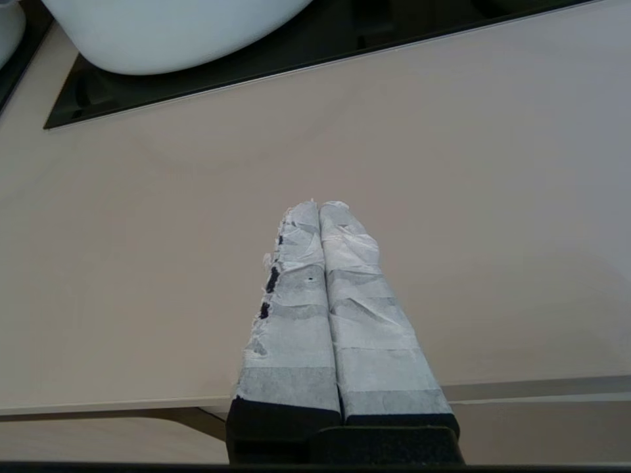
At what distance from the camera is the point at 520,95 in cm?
28.2

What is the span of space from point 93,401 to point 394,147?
9.05 inches

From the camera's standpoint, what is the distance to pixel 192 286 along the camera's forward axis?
24.7cm

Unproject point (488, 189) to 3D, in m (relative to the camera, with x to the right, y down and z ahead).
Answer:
(0.095, -0.026, 0.246)

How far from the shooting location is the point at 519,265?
214mm

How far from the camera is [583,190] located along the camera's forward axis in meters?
0.23

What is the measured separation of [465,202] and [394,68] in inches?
5.40

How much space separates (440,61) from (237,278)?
0.22m

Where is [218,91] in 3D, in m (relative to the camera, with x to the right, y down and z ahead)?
(-0.083, -0.123, 0.359)

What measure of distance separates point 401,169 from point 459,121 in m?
0.05

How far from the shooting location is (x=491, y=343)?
0.20m

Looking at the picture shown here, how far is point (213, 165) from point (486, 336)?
20.9cm

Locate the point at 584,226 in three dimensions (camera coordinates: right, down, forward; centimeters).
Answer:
(13.2, -0.5, 22.0)

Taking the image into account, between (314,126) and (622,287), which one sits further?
(314,126)

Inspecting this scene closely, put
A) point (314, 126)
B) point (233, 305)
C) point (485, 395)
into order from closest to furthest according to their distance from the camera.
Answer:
point (485, 395)
point (233, 305)
point (314, 126)

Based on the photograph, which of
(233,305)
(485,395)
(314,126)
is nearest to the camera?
(485,395)

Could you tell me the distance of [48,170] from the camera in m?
0.35

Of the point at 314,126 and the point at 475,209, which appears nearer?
the point at 475,209

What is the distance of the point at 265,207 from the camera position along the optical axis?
10.69 inches

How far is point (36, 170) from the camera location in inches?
13.91

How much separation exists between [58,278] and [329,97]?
231 mm

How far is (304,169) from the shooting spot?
11.18 inches

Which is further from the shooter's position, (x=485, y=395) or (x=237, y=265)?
(x=237, y=265)
